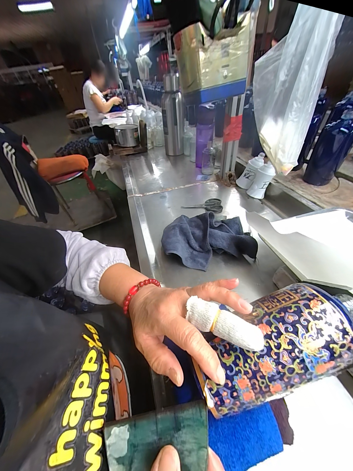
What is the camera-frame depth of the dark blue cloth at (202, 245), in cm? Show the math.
Edges: (163, 251), (256, 239)
Real span parallel to the image plane ~ 23.2 cm
Span in pixels = sqrt((256 - 163)**2 + (251 - 239)**2) = 94 px
Focal length ~ 170 px
Distance from the camera = focal length * real span / span in pixels = 170 * 23.2 / 94 = 42.0 cm
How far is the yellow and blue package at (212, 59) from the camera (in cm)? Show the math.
Edges: (258, 9), (186, 104)
Real span parallel to the image plane ~ 32.6 cm
Span in pixels = sqrt((258 - 186)**2 + (104 - 9)**2) = 119 px
Distance from the camera = focal length * real span / span in pixels = 170 * 32.6 / 119 = 46.6 cm
